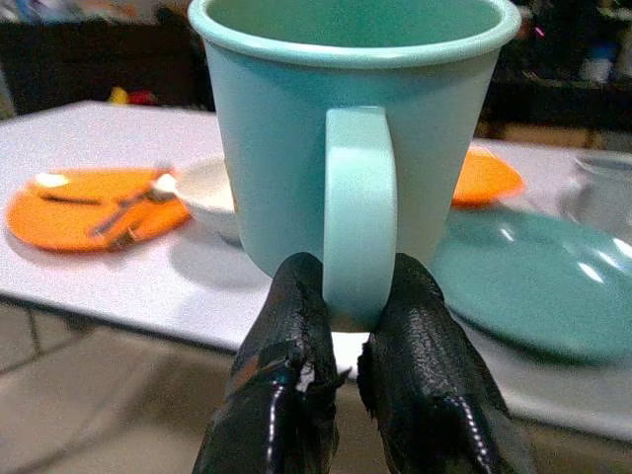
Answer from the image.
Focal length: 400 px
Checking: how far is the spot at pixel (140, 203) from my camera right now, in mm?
Around 471 mm.
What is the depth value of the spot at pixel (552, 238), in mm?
Around 401 mm.
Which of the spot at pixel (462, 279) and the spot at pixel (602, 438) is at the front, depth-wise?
The spot at pixel (602, 438).
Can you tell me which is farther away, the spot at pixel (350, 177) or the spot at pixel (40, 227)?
The spot at pixel (40, 227).
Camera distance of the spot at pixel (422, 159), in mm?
Around 99 mm.
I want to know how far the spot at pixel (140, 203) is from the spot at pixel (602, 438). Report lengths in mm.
Around 471 mm.
